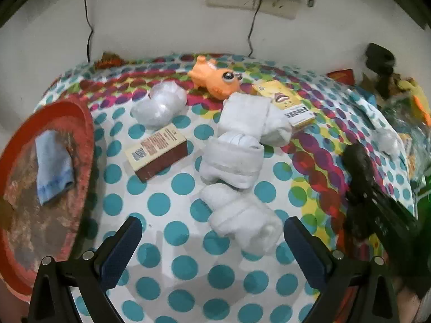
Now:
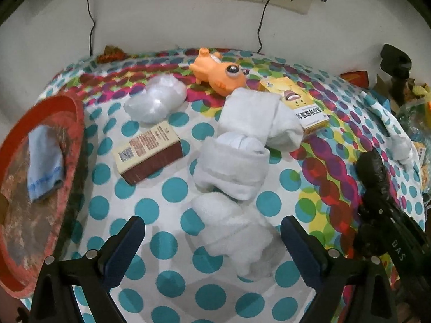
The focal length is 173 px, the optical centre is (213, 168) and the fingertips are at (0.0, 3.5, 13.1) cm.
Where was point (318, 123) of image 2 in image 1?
[305, 120]
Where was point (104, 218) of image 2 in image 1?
[118, 214]
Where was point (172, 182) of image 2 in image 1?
[180, 178]
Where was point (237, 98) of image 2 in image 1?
[234, 102]
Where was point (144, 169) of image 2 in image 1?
[155, 167]
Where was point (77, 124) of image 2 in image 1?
[87, 127]
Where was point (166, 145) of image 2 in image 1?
[174, 144]
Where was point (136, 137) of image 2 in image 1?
[146, 138]
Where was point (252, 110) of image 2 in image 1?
[247, 112]
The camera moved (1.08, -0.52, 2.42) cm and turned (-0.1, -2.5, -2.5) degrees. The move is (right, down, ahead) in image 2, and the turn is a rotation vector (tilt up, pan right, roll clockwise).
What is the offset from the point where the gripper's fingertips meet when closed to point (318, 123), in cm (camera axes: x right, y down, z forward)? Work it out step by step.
Match in image 1: (305, 120)
Lens distortion: too large to triangulate
Estimated depth ≈ 16.1 cm
Right of the camera ≈ 11.7 cm
Down from the camera ≈ -5.1 cm
From the fingertips = (right, down, depth) - fingertips = (11.7, -5.1, 16.1) - (0.0, 3.5, 13.1) = (11.7, -8.6, 3.0) cm
Would closing now pinch that exact spot? no
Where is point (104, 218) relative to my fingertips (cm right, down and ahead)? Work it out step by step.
Match in image 1: (118, 214)
Lens distortion: too large to triangulate
Estimated depth ≈ 13.8 cm
Right of the camera ≈ -10.5 cm
Down from the camera ≈ 4.8 cm
From the fingertips = (right, down, depth) - fingertips = (-10.5, 4.8, 13.8) - (0.0, 3.5, 13.1) = (-10.5, 1.3, 0.7) cm
Would closing now pinch that exact spot? no
